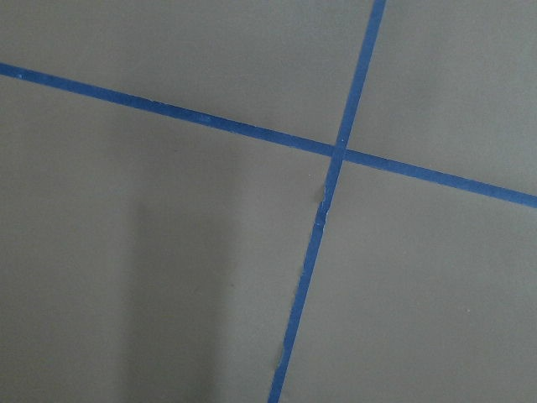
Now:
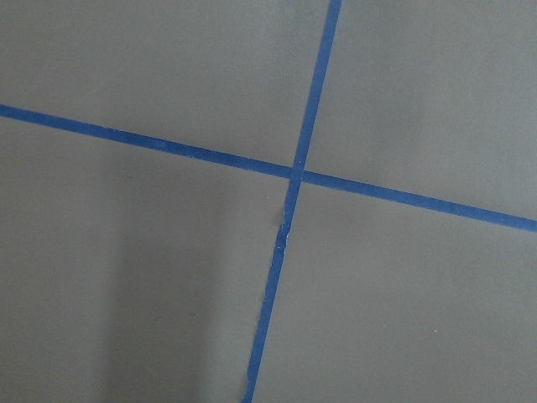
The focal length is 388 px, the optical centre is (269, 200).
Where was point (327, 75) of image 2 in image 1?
[374, 53]
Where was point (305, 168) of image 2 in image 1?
[348, 147]
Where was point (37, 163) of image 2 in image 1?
[85, 134]
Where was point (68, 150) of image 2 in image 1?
[115, 123]
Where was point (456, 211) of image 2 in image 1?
[497, 194]
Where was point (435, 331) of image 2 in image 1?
[467, 310]
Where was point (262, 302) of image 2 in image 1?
[299, 276]
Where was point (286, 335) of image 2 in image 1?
[322, 309]
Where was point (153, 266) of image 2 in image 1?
[195, 238]
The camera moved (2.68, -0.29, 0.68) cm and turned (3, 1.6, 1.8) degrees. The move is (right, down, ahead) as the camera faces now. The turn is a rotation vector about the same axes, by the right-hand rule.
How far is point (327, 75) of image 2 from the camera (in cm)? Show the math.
In image 1: (374, 53)
Lens distortion: small
Without the rotation = (374, 53) rotated by (-3, -1.6, -1.8) degrees = (356, 74)
Shift in x = 356 - 327 = 29 px
Pixels from centre = 356 - 269 = 87 px
Depth = (focal length · move right - pixels from centre · move ahead) / shift = (388 · 2.68 - 87 · 0.68) / 29 = (1039.84 - 59.16) / 29 = 980.68 / 29 = 33.8 cm
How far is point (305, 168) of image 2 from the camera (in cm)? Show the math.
In image 1: (348, 147)
Lens distortion: small
Without the rotation = (348, 147) rotated by (-3, -1.6, -1.8) degrees = (335, 166)
Shift in x = 335 - 305 = 30 px
Pixels from centre = 335 - 269 = 66 px
Depth = (focal length · move right - pixels from centre · move ahead) / shift = (388 · 2.68 - 66 · 0.68) / 30 = (1039.84 - 44.88) / 30 = 994.96 / 30 = 33.2 cm
